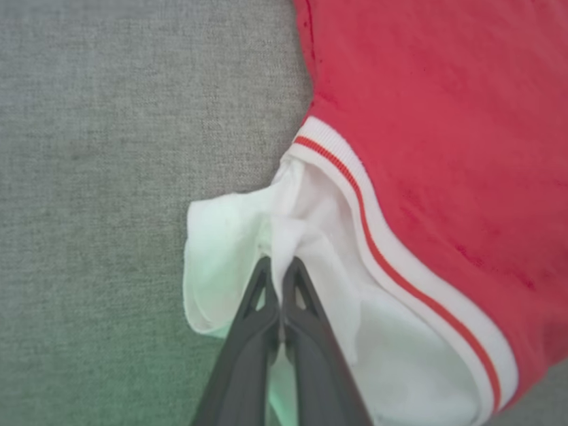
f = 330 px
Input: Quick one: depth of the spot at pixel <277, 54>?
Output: 13.5 cm
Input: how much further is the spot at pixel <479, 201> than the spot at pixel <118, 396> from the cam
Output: 3.9 cm
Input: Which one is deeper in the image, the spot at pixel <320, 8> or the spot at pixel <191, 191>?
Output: the spot at pixel <320, 8>
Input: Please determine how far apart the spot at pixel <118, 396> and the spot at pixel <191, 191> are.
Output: 7.1 cm
